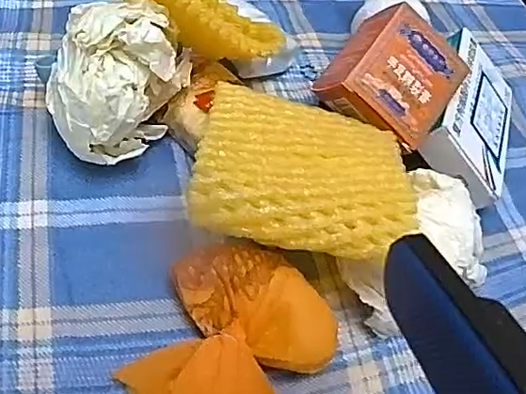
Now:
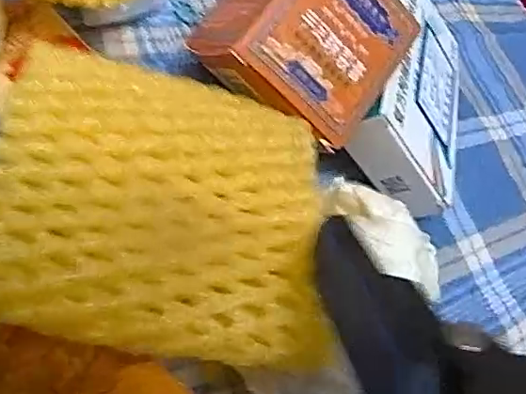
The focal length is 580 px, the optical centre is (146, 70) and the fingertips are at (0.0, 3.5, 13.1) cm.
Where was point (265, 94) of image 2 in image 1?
[366, 113]
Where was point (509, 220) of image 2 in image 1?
out of view
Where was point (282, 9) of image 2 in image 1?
[374, 56]
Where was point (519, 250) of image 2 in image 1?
out of view
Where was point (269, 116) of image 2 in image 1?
[370, 130]
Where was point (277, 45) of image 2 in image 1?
[371, 79]
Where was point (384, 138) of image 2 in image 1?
[446, 144]
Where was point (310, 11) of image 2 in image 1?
[392, 57]
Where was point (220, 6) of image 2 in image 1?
[334, 62]
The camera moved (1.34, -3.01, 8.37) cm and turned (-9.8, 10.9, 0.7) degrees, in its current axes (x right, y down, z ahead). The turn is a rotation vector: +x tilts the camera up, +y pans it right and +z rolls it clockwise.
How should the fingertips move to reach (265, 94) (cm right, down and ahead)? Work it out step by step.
Match in image 1: (366, 113)
Lens distortion: large, but it has little effect on this depth
With the camera's turn undone = (366, 113) rotated by (9.8, -10.9, -0.7) degrees = (247, 12)
Shift in y = 12 - 94 = -82 px
Pixels from centre = 12 - 70 = -58 px
Depth = (focal length · move down - pixels from centre · move ahead) / shift = (580 · (-3.01) - (-58) · 8.37) / (-82) = (-1745.8 - (-485.46)) / (-82) = -1260.34 / (-82) = 15.4 cm
Right of the camera = (x - centre x) · depth / focal length = (265 - 146) · 15.4 / 580 = 3.2 cm
Down from the camera = (y - centre y) · depth / focal length = (94 - 70) · 15.4 / 580 = 0.6 cm
From the fingertips = (right, down, depth) - fingertips = (3.2, 0.6, 15.4) - (0.0, 3.5, 13.1) = (3.2, -2.9, 2.3) cm
Would closing now pinch that exact spot? no
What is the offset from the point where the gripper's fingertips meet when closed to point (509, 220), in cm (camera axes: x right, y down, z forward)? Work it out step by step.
Match in image 1: out of view, so can't triangulate
Estimated depth ≈ 18.8 cm
Right of the camera ≈ 14.1 cm
Down from the camera ≈ 5.8 cm
From the fingertips = (right, down, depth) - fingertips = (14.1, 5.8, 18.8) - (0.0, 3.5, 13.1) = (14.1, 2.3, 5.7) cm
Would closing now pinch that exact spot? no
